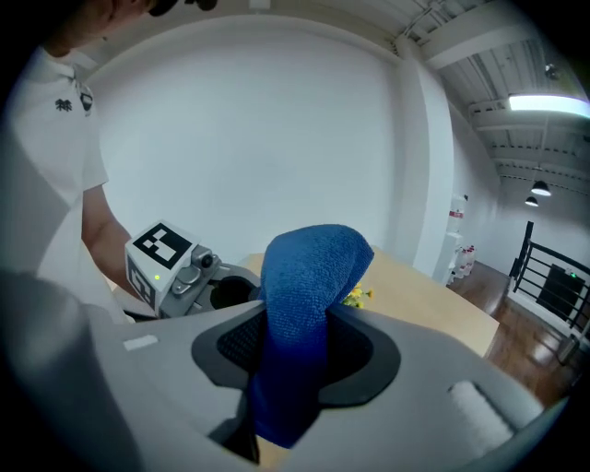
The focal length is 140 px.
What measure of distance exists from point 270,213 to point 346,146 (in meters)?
0.706

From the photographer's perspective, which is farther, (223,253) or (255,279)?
(223,253)

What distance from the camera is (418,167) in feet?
2.825

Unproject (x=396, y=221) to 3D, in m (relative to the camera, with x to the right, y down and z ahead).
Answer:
(0.923, -0.110, 1.128)

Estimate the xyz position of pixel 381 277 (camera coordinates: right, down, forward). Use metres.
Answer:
(0.448, 0.237, 0.659)

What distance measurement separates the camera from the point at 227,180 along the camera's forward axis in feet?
2.498

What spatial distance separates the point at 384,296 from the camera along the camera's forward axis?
0.525m

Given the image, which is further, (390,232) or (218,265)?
(390,232)

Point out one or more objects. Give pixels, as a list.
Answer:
- folded blue cloth (303, 323)

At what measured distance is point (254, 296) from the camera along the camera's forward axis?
0.598 ft

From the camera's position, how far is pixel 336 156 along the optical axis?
85.9 cm

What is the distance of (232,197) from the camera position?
0.796 metres

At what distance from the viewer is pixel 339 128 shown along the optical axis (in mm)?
807

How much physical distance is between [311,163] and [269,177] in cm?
28.2

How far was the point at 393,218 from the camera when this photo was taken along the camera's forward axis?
3.630 feet

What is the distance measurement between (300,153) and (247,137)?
34.4 cm

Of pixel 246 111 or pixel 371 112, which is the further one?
pixel 371 112

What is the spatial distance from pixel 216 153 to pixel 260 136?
286 mm
